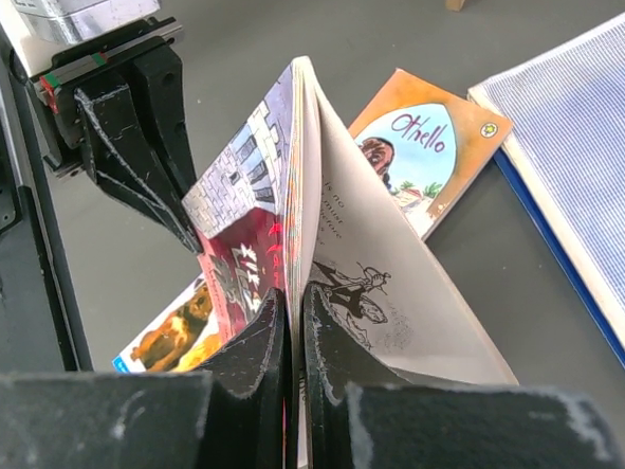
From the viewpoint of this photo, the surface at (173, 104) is 22.2 cm away.
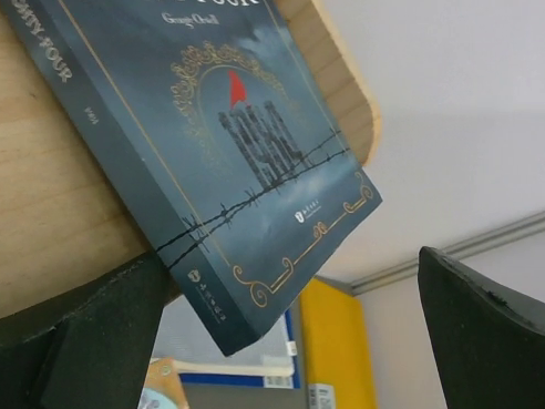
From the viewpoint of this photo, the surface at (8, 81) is 14.3 cm away.
